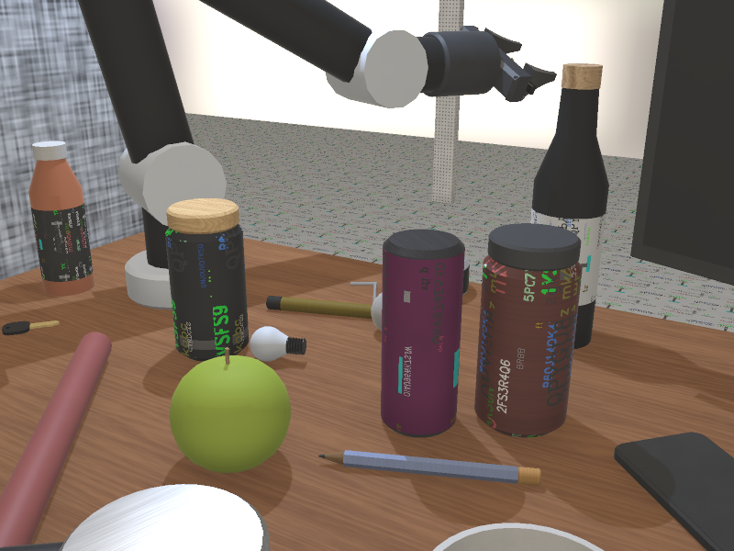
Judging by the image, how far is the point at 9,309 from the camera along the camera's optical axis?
720 mm

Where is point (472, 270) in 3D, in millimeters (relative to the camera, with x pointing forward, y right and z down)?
(2760, 387, -18)

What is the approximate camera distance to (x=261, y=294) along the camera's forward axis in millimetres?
757

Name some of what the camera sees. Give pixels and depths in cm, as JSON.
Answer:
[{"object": "pencil", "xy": [437, 466], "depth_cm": 46.7}, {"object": "jar", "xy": [528, 328], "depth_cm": 47.9}, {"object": "can", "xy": [421, 331], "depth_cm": 48.1}]

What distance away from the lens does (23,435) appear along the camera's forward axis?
20.21 inches

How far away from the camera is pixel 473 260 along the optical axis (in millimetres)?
2866

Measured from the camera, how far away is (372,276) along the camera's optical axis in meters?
0.805

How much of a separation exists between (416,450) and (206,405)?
0.472ft

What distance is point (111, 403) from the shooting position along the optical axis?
1.817ft

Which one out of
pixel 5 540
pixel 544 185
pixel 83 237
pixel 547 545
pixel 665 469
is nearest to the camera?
pixel 547 545

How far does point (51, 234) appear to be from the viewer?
2.391ft

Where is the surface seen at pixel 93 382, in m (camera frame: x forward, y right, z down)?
(0.550, -0.200, 0.078)

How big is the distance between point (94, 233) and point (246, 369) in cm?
52.1

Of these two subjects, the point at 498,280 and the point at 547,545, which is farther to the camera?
the point at 498,280

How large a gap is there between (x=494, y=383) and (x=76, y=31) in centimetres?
62.2

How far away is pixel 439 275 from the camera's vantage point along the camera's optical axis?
1.538 feet

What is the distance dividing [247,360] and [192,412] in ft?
0.158

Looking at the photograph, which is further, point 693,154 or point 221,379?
point 693,154
